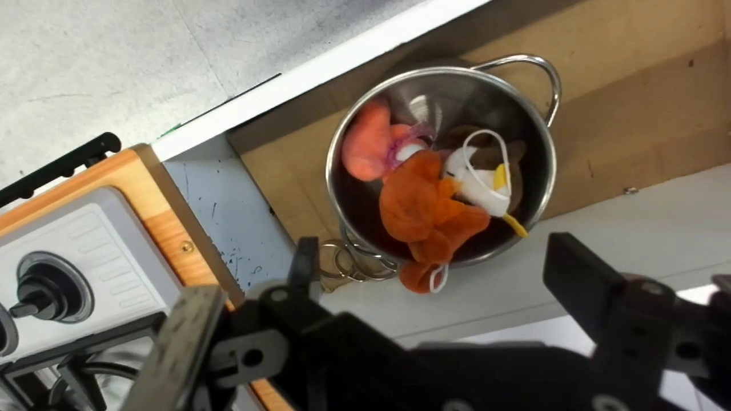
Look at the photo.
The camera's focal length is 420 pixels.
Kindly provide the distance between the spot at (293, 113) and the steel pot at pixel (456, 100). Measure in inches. roughly 4.4 inches
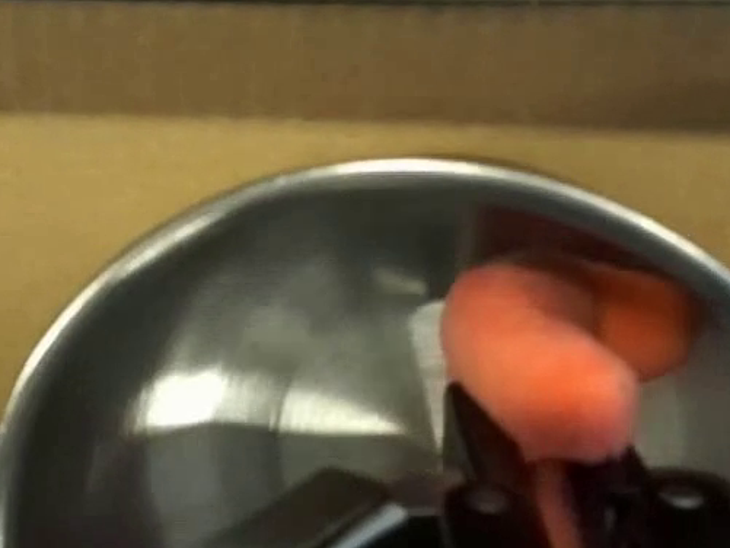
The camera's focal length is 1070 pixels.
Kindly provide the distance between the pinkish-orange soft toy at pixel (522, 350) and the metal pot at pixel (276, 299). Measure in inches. roughly 1.8 inches
